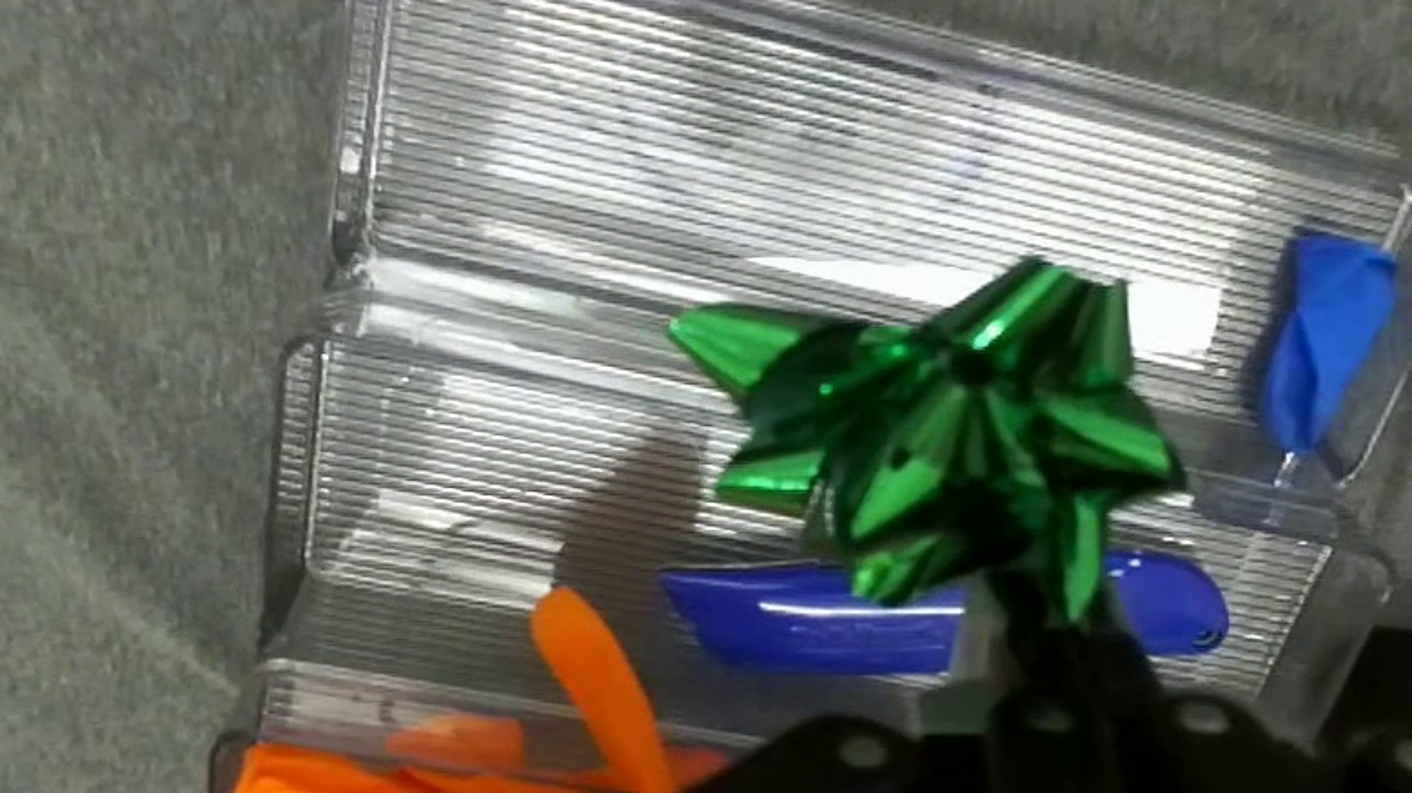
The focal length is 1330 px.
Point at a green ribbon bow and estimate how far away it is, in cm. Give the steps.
Pixel: (971, 440)
Opposite edges: (717, 488), (1155, 424)
Span in pixels = sqrt((1155 - 717)**2 + (488 - 424)**2) = 443 px
Actual span ~ 5.1 cm
Depth = focal length * actual span / span in pixels = 1330 * 5.1 / 443 = 15.3 cm
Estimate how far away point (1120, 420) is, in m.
0.149
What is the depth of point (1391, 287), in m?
0.336
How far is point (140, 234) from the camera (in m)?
0.328
